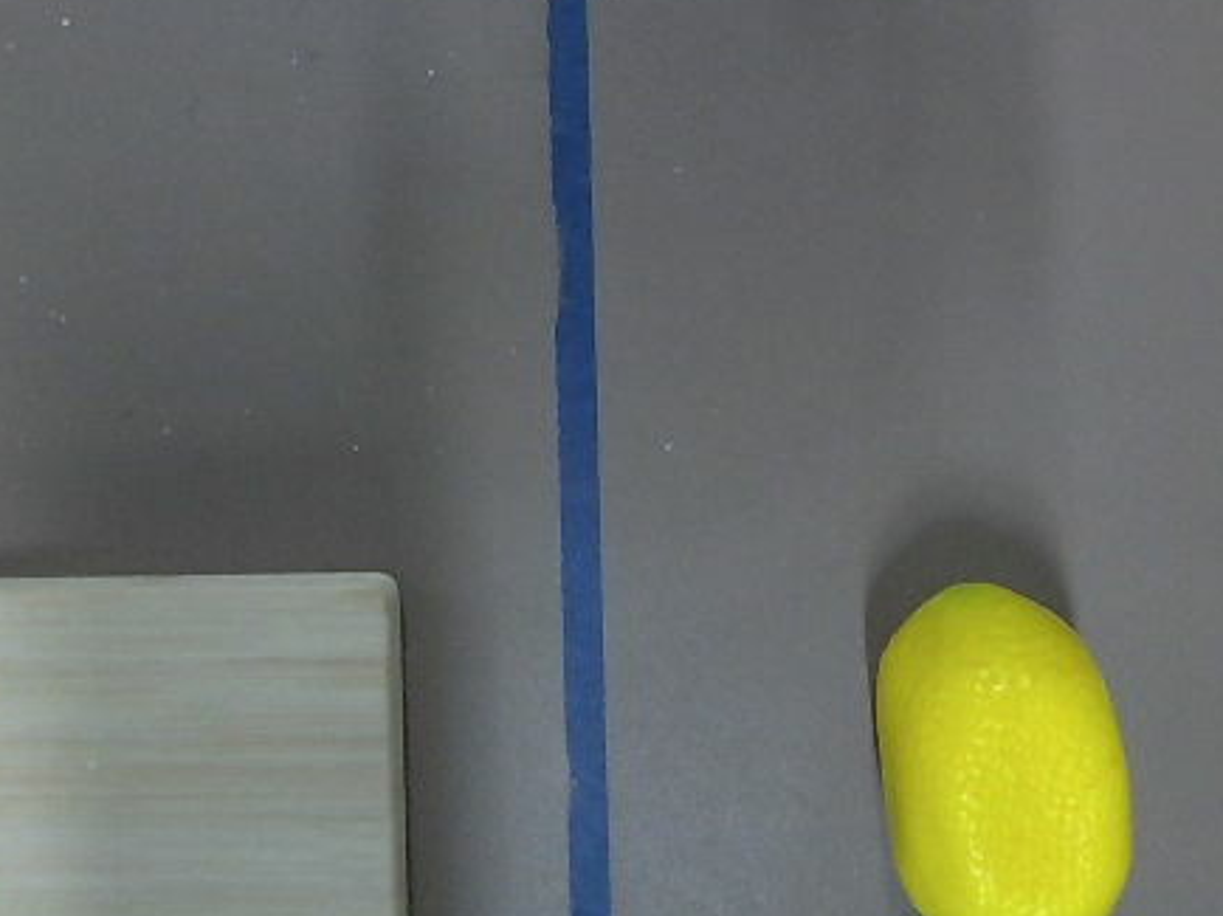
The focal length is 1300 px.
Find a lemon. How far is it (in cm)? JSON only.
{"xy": [998, 737], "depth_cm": 28.4}
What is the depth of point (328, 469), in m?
0.33
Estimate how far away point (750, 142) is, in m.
0.33
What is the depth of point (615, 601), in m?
0.33
